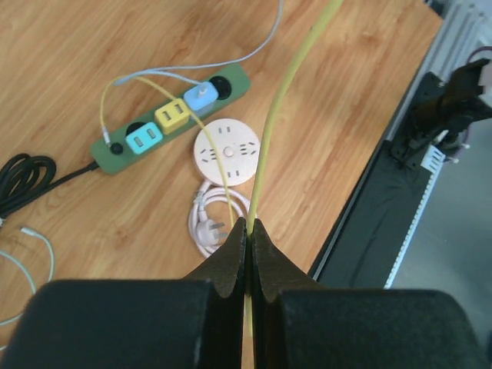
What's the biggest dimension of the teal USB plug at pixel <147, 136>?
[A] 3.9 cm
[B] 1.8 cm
[A]
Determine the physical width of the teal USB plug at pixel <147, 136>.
2.7 cm
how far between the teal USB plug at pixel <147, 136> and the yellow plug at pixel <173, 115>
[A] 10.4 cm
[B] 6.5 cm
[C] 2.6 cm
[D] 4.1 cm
[D]
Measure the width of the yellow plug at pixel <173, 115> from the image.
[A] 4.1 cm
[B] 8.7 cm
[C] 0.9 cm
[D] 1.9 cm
[A]
